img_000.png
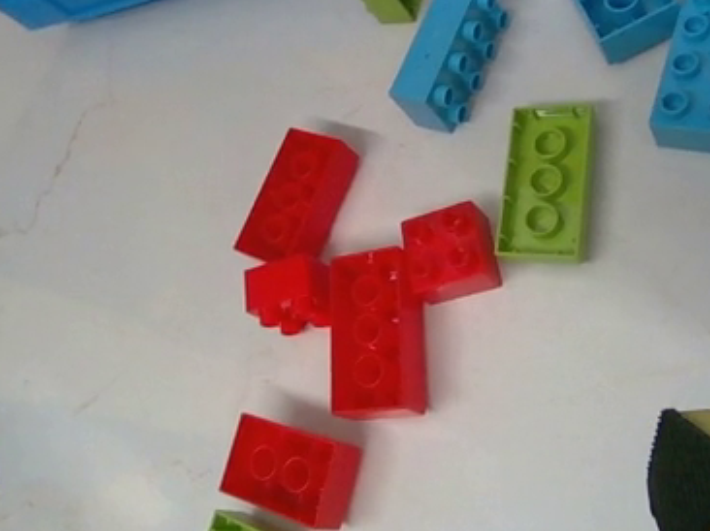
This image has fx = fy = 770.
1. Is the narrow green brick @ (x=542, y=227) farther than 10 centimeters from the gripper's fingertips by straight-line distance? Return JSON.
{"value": true}
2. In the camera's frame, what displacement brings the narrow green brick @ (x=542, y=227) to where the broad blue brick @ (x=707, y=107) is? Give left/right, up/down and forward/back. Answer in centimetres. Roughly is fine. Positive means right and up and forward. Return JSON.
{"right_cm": 5, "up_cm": 4, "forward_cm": -3}
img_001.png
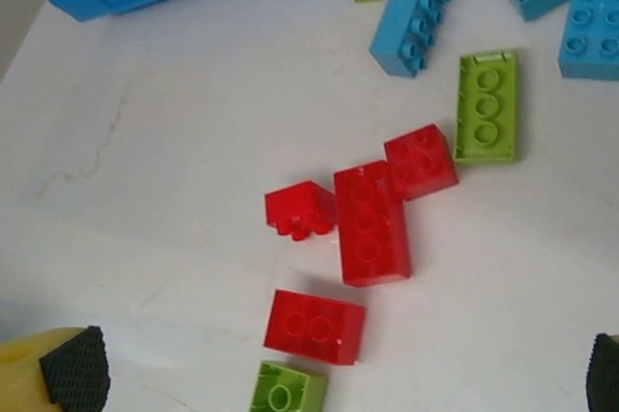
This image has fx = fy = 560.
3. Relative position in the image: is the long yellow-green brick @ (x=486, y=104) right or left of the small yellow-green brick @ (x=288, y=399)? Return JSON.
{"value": "right"}
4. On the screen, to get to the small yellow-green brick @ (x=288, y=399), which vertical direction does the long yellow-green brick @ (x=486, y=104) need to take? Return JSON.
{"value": "down"}
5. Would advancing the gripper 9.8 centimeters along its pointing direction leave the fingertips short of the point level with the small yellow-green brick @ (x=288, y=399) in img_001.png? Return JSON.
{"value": true}
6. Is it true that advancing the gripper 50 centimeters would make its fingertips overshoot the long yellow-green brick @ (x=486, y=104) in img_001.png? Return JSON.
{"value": true}
